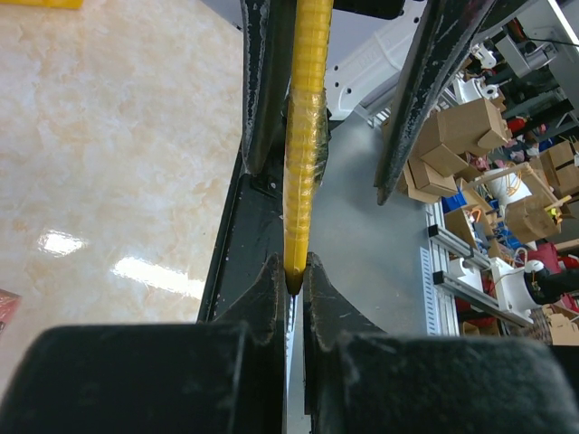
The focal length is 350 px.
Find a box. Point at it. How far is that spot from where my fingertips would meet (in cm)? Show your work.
Where the fingertips would meet: pixel (296, 263), depth ≈ 14.9 cm
Box: pixel (429, 181), depth ≈ 81.5 cm
Forward = object depth - fingertip depth = 81.5 - 14.9 = 66.6 cm
Right of the fingertips ≈ 31.1 cm
Down from the fingertips ≈ -10.3 cm
Total distance = √(forward² + right² + down²) = √(66.6² + 31.1² + (-10.3)²) = 74.2 cm
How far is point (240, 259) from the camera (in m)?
0.501
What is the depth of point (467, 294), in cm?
85.2
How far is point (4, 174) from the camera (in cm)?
35.9
